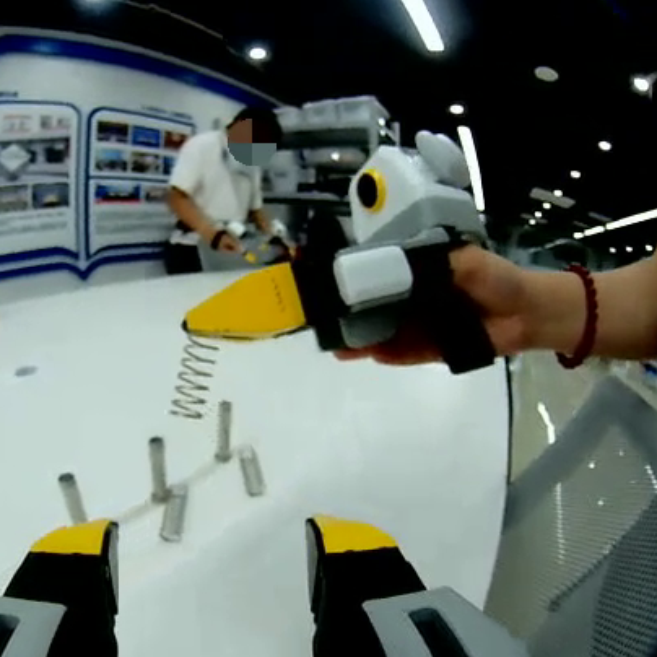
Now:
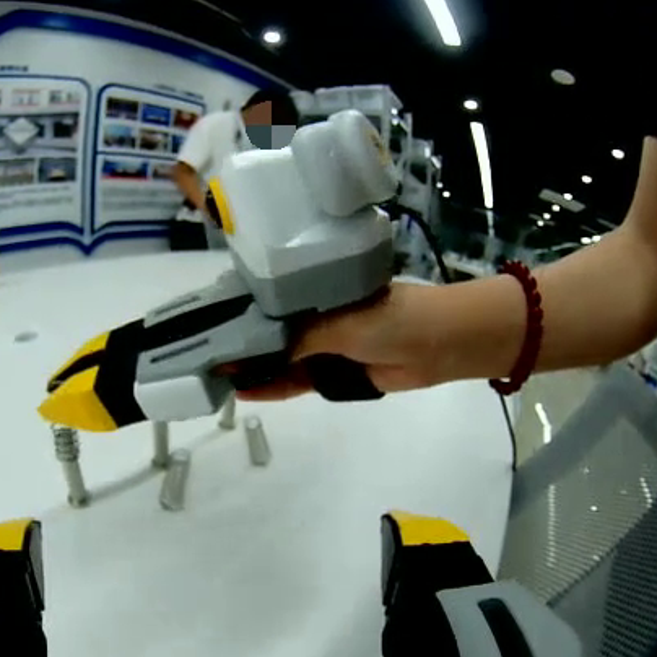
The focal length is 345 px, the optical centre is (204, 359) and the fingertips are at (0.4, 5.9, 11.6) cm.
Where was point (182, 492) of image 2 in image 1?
[181, 524]
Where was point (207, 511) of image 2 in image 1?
[205, 541]
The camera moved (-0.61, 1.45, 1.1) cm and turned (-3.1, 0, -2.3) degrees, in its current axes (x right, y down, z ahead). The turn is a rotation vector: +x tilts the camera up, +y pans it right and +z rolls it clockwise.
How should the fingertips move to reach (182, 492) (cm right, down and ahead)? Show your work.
Match in image 1: (181, 524)
Lens distortion: too large to triangulate
Depth by eye ≈ 22.9 cm
Right of the camera ≈ -1.6 cm
Down from the camera ≈ 9.3 cm
Offset = (right, down, depth) − fingertips = (-1.6, 9.3, 22.9) − (0.4, 5.9, 11.6) = (-2.0, 3.4, 11.3) cm
Between the fingers? no
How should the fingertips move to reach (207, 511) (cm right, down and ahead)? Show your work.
Match in image 1: (205, 541)
Lens distortion: too large to triangulate
Depth by eye ≈ 21.7 cm
Right of the camera ≈ 0.2 cm
Down from the camera ≈ 10.3 cm
Offset = (right, down, depth) − fingertips = (0.2, 10.3, 21.7) − (0.4, 5.9, 11.6) = (-0.2, 4.4, 10.1) cm
Between the fingers? no
